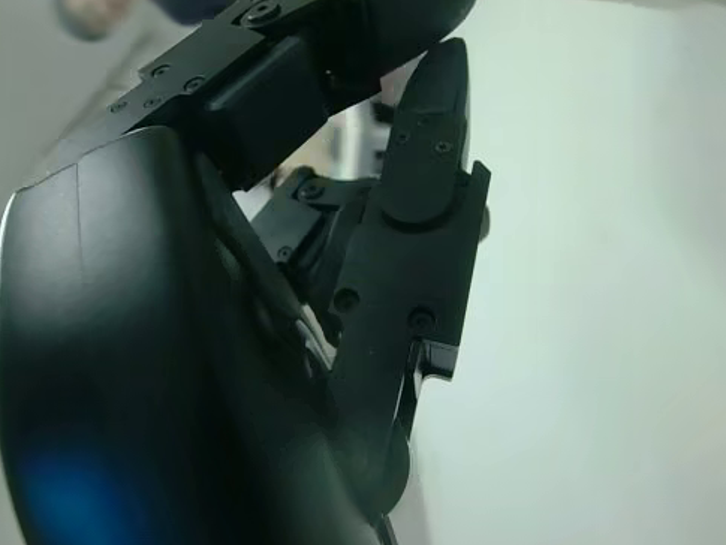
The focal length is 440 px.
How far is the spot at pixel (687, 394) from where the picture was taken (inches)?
Somewhere near 8.5 in.
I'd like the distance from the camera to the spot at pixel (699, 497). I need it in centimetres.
I'd say 21.3 cm.
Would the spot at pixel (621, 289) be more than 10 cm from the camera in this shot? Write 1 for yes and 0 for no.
1
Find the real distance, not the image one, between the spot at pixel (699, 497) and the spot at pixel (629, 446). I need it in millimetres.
Roughly 44 mm in a straight line.
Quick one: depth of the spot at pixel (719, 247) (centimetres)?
Around 19.5 cm.
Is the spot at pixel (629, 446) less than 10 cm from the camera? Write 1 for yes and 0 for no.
0
